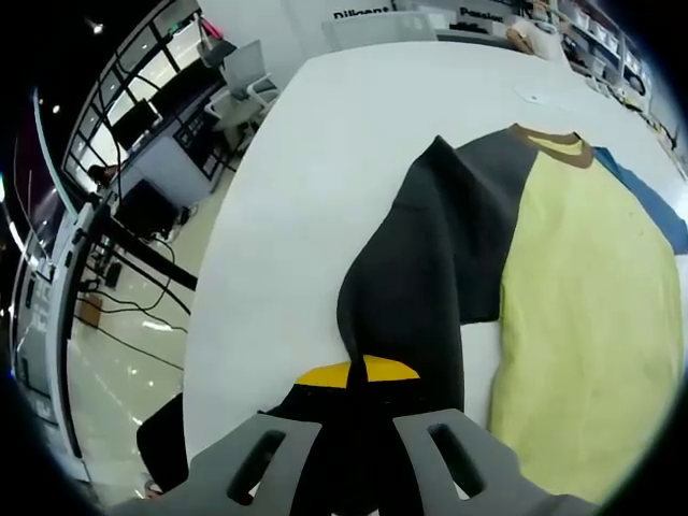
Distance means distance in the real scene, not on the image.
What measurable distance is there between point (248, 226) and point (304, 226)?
6.3 cm

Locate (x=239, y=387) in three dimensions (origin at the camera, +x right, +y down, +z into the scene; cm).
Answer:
(-8.0, 9.4, 13.2)

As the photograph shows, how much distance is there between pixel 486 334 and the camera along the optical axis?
0.112m

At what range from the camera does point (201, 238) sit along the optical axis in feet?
4.672

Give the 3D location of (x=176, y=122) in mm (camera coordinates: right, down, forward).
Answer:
(-1285, -1012, 1096)

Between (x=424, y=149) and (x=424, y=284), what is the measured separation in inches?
5.58

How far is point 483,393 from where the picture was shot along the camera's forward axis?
96 millimetres

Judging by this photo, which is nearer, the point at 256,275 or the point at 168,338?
the point at 256,275

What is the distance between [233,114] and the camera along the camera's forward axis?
1.362m

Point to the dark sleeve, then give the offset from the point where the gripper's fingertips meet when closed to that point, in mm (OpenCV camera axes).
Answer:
[414,280], offset (40, -38, 3)

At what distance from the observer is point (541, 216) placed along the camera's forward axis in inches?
5.01

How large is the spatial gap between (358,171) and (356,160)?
17mm

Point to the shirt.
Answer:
[586, 312]

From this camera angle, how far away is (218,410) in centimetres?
12.5

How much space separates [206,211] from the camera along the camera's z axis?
1555 millimetres

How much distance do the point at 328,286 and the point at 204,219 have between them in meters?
1.789

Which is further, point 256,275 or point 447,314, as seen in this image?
point 256,275

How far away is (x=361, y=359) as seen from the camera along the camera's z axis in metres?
0.108

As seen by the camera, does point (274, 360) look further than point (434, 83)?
No
